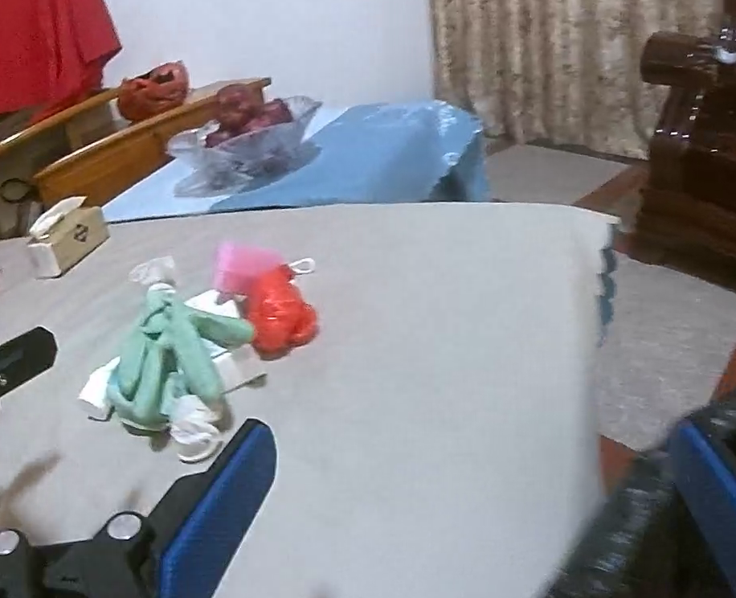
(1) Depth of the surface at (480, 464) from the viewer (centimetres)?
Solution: 24.8cm, roughly.
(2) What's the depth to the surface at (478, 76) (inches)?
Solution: I'd estimate 89.5in.
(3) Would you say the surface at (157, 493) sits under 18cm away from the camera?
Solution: no
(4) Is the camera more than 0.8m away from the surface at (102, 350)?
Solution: no
